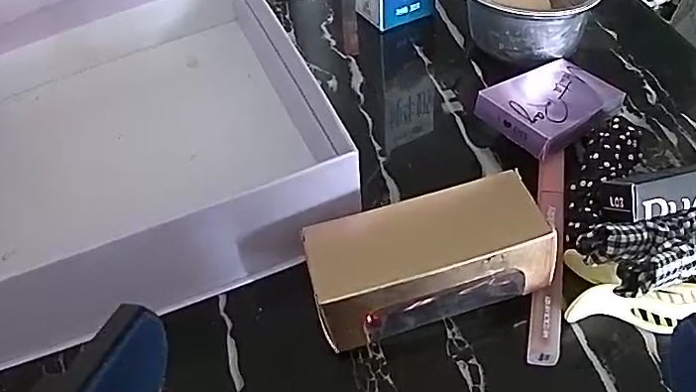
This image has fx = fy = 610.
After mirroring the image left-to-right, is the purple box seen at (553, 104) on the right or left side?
left
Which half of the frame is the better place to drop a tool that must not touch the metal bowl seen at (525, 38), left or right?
left
